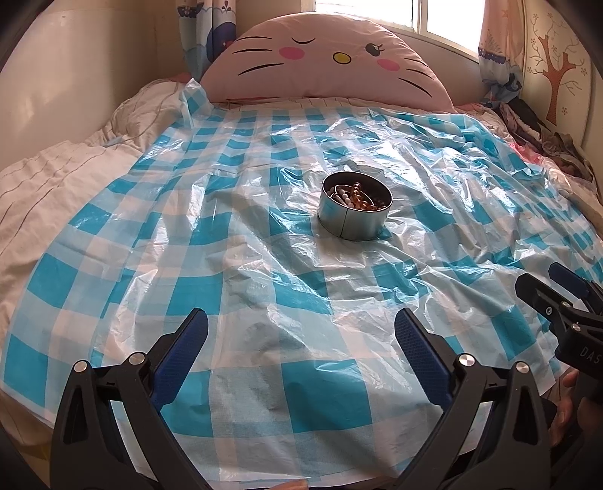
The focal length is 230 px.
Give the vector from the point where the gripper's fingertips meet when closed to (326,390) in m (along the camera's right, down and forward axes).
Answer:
(0.019, 0.064, 0.005)

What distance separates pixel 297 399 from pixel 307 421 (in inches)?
0.73

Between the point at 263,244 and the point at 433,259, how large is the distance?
0.219 m

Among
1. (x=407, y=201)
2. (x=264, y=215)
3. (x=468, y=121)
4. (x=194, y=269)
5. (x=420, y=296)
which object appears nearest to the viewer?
(x=420, y=296)

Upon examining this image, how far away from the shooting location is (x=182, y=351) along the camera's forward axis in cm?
8.0

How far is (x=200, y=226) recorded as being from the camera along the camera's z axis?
30.1cm

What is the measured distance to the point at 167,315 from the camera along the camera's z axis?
19.1 cm

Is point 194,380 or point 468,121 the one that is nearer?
point 194,380

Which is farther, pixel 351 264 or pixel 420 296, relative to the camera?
pixel 351 264

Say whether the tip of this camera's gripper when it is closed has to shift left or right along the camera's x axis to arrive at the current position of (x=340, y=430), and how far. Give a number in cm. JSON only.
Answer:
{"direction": "right", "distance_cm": 2.8}

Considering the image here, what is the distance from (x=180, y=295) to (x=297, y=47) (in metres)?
0.949

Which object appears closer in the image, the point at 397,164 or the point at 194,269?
the point at 194,269

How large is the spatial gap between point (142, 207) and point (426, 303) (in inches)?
15.77

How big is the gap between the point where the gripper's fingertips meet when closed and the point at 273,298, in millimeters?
75

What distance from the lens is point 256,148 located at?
50.3 cm

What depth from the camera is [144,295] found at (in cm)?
20.3

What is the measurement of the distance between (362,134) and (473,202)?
354 mm

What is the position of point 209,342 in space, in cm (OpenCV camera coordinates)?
(-7.6, 8.2, 17.3)

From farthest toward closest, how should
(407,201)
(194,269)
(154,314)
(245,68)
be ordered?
(245,68) > (407,201) > (194,269) > (154,314)

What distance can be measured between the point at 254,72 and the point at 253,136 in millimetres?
389

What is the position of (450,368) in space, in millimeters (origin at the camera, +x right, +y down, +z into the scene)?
(53, 43, 60)

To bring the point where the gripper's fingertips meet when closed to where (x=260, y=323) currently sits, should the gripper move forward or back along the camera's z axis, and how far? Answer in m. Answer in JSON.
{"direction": "forward", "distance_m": 0.043}

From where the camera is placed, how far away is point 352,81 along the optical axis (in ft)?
2.418

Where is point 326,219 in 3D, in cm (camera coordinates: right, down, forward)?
(3.5, -3.4, 30.2)

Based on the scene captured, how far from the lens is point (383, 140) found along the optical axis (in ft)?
1.704

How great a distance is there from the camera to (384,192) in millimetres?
310

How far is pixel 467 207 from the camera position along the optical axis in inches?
12.36
